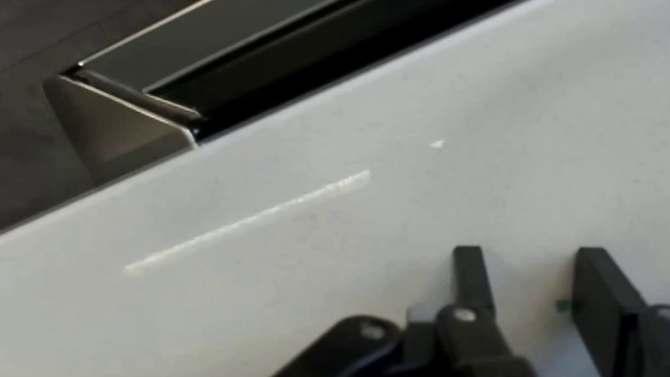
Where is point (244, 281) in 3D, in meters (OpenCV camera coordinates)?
(-0.026, 0.027, 0.185)

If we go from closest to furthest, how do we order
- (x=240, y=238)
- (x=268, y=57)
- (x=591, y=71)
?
1. (x=591, y=71)
2. (x=240, y=238)
3. (x=268, y=57)

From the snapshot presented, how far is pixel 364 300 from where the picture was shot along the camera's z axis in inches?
7.05

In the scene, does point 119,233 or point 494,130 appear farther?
point 119,233

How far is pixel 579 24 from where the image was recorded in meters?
0.150

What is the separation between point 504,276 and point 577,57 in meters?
0.061

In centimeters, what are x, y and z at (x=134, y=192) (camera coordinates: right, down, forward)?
(-5.6, 0.2, 18.5)

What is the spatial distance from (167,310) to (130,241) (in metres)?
0.023

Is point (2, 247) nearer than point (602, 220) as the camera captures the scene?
No

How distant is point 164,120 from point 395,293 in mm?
105

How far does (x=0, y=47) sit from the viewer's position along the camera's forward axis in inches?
46.91

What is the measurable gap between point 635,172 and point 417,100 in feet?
0.194

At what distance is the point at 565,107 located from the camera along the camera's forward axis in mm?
155

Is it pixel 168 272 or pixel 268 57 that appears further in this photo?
pixel 268 57

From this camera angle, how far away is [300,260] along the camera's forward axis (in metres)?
0.180

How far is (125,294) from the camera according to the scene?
0.638ft

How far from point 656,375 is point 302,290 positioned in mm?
103

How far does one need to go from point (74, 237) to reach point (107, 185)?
18 millimetres

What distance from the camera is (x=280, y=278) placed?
0.183m

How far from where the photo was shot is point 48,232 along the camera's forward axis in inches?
7.66

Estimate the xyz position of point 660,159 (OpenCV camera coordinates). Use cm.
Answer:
(8.3, -0.8, 15.2)

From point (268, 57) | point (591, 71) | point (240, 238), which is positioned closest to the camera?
point (591, 71)

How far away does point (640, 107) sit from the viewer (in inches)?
5.93
